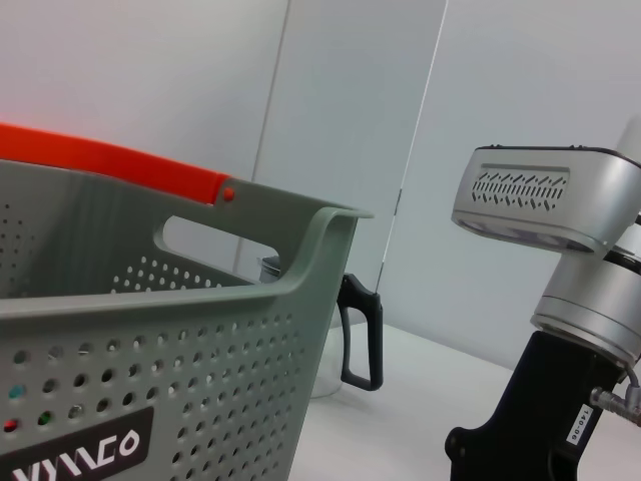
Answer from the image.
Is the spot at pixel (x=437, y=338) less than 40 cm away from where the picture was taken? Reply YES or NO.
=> NO
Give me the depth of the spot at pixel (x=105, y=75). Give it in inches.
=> Roughly 18.1 in.
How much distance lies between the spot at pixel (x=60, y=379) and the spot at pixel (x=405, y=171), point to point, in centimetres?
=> It comes to 80.5 cm.
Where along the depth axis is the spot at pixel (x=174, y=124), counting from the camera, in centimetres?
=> 52.5 cm, roughly.
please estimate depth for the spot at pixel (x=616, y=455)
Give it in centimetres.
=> 61.8 cm from the camera.
